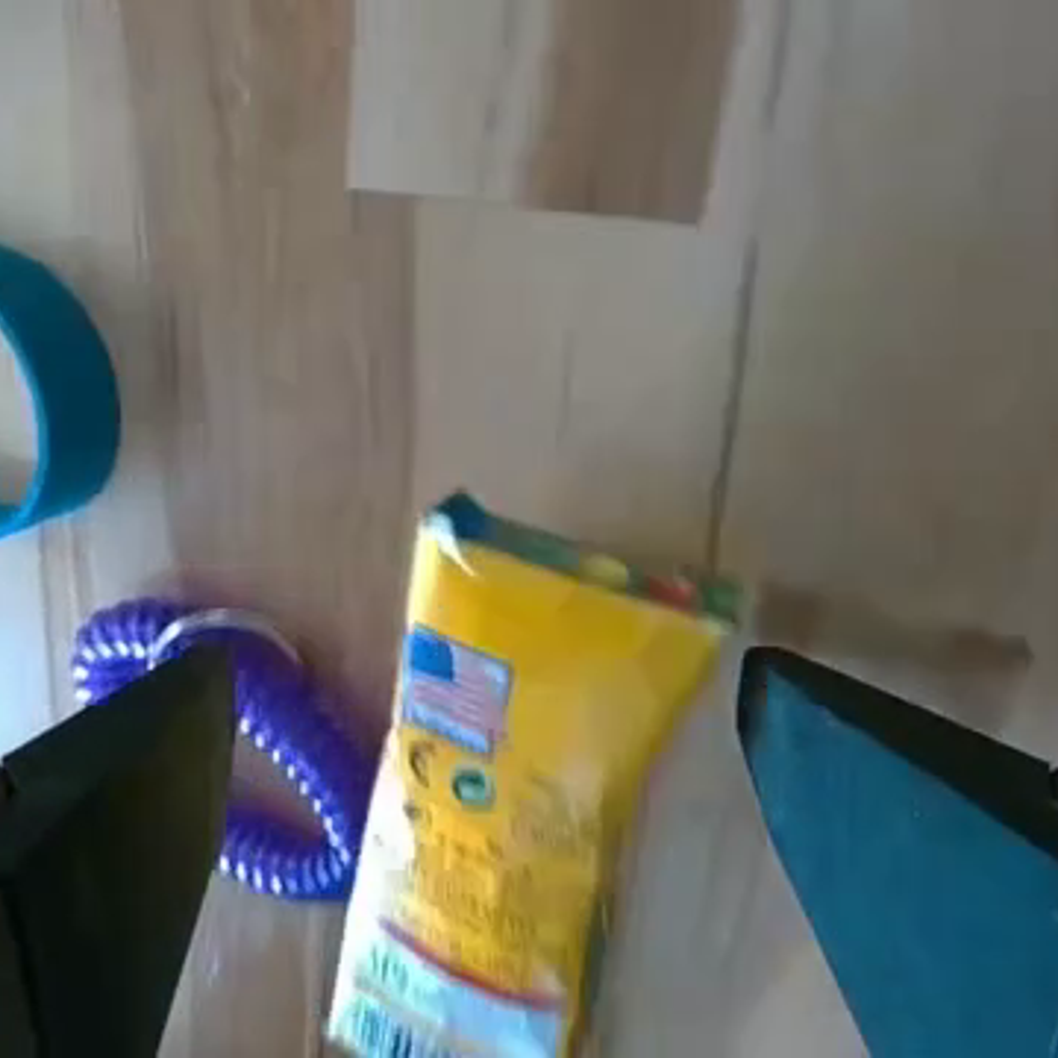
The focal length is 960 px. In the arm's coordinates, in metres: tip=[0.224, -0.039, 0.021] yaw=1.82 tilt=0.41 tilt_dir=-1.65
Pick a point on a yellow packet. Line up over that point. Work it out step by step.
Yellow packet: at (524, 780)
Going straight down, the gripper lands at: (485, 702)
Gap right in the image: about 0.005 m
Gap up in the image: about -0.009 m
Image right, in the arm's axes = (cos(yaw), sin(yaw)) = (cos(1.82), sin(1.82)) = (-0.247, 0.969)
Image up, in the arm's axes = (-sin(yaw), cos(yaw)) = (-0.969, -0.247)
Move = gap right * image right + gap up * image up = 0.005 * (-0.247, 0.969) + (-0.009) * (-0.969, -0.247) = (0.007, 0.007) m
Goal = tip + move = (0.224, -0.039) + (0.007, 0.007) = (0.231, -0.032) m
Distance to move = sqrt(0.007^2 + 0.007^2) = 0.010 m
Lined up before moving (within 0.02 m)? 0.010 < 0.02, so yes
